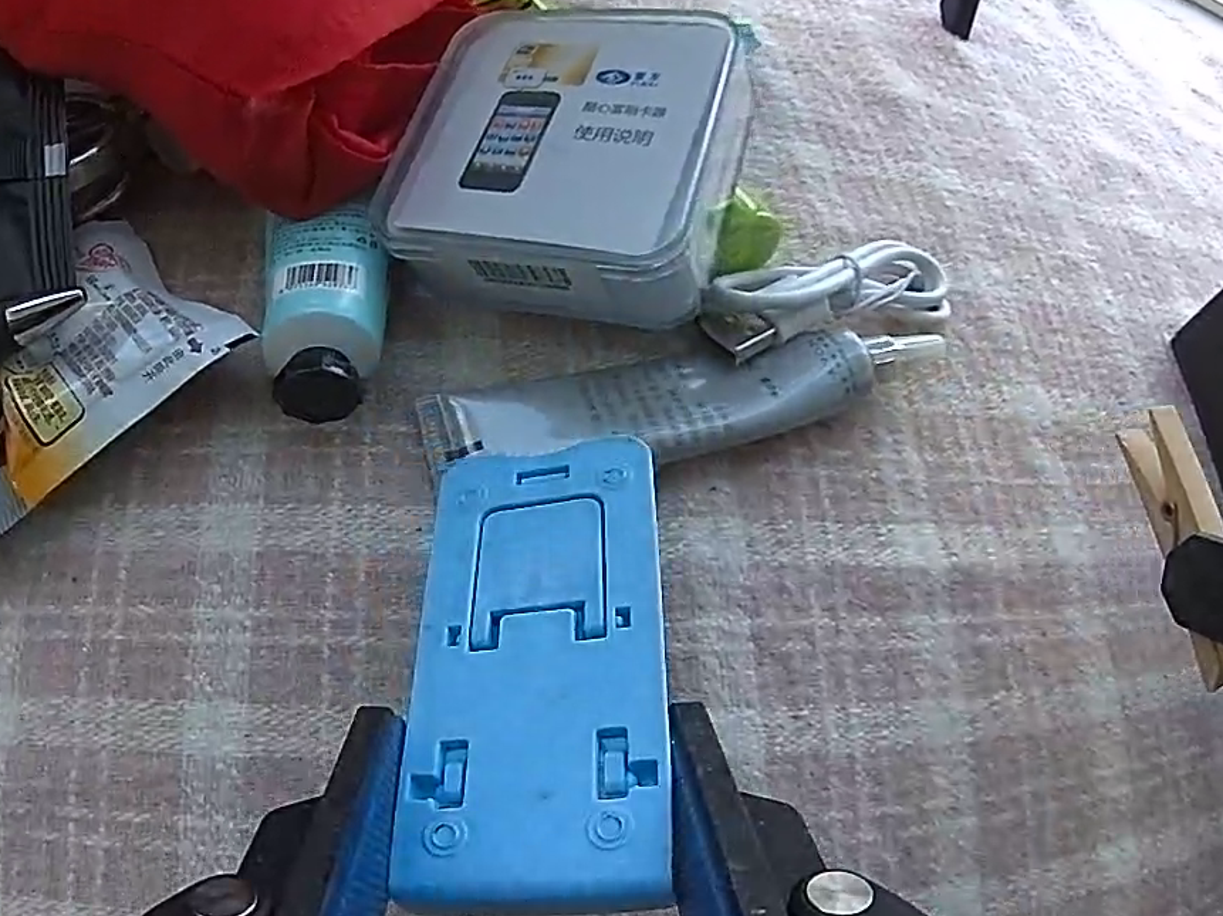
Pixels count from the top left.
Does the small bottle measure wider than 0.013 metres across? Answer yes or no.
=> yes
From this vantage point, how far off is the grey tube?
=> 0.176 metres
